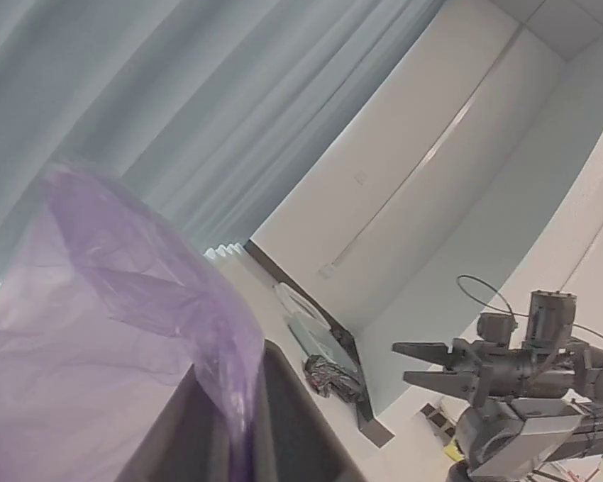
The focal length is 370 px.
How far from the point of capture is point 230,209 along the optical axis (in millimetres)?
1470

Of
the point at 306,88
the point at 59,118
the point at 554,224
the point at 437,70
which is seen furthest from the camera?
the point at 437,70

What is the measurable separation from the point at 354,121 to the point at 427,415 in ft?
7.004

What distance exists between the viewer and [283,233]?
2.624 metres

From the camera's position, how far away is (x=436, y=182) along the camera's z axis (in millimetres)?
2587

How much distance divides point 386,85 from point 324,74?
1.517 metres

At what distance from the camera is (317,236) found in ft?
8.651

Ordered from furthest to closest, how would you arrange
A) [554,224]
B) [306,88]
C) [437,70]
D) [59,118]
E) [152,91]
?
[437,70]
[554,224]
[306,88]
[152,91]
[59,118]

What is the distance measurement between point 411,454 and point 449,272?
39.93 inches

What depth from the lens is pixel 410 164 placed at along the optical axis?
2.571 m

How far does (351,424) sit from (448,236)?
1.548 meters

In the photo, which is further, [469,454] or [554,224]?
[554,224]

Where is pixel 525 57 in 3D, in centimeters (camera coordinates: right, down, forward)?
(178.7, -129.2, 242.8)

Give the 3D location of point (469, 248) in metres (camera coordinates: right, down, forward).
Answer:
(0.992, 0.070, 2.148)

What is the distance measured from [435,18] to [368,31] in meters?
1.660

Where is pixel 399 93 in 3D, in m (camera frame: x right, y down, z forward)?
(0.736, -1.022, 2.495)

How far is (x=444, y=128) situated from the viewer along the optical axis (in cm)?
253.0

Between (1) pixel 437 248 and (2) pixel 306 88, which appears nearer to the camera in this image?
(2) pixel 306 88

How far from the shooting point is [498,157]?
8.357 ft

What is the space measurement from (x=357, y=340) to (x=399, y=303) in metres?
0.381

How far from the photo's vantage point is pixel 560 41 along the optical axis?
2.250 meters

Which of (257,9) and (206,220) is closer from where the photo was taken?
(257,9)

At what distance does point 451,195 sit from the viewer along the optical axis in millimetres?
2596
